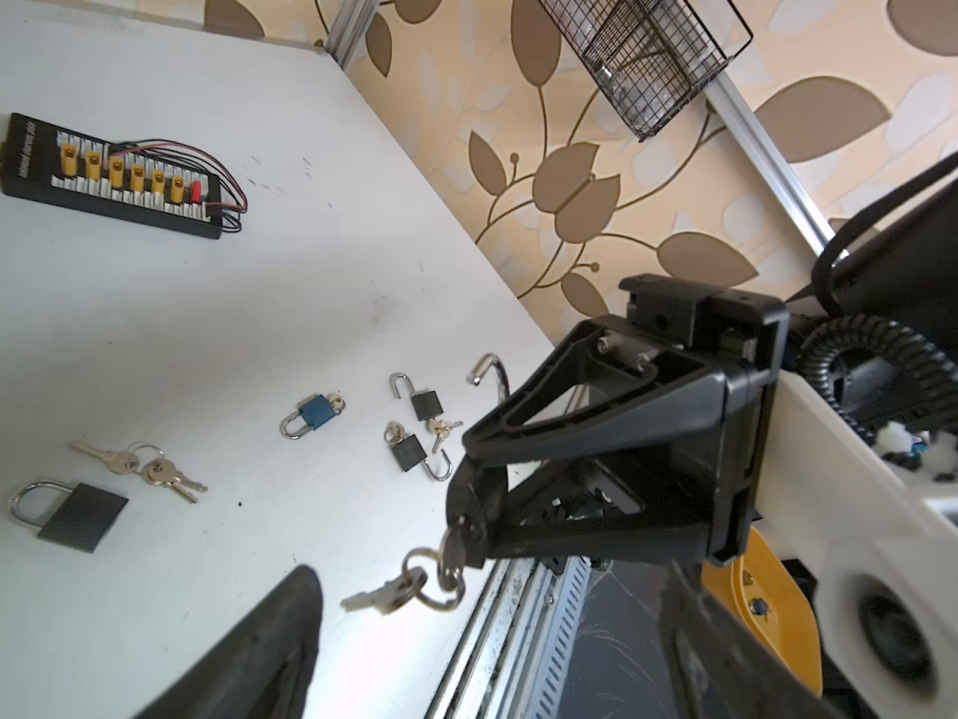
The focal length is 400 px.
Moving sideways, through which edge could the large black padlock at pixel <75, 513> leave the frame after the shorter trip: left or right?
[A] right [B] left
[B] left

Suppose the large black padlock at pixel <75, 513> gets bumped rightward in the photo. Does that move it toward the centre?
[A] yes [B] no
[A] yes

A time-of-flight sensor at the camera times light round trips. Which gives the longer round trip: the large black padlock at pixel <75, 513> or the blue padlock at pixel <313, 415>?
[A] the large black padlock [B] the blue padlock
[B] the blue padlock

Should the camera pan left to bring the blue padlock at pixel <313, 415> to the centre of the shot?
[A] yes [B] no
[A] yes

